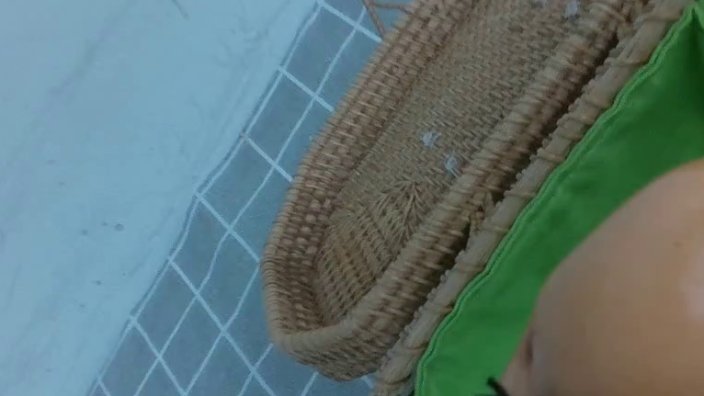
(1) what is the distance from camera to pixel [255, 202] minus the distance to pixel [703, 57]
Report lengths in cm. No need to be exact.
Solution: 29 cm behind.
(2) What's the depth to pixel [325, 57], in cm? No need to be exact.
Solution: Roughly 52 cm.
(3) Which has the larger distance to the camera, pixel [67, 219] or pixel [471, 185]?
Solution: Farther: pixel [67, 219]
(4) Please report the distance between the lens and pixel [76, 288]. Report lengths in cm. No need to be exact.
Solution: 52 cm or so.
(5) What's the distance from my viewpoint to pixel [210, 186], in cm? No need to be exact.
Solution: It's roughly 54 cm from the lens.
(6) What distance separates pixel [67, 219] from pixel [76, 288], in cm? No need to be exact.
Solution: My estimate is 5 cm.
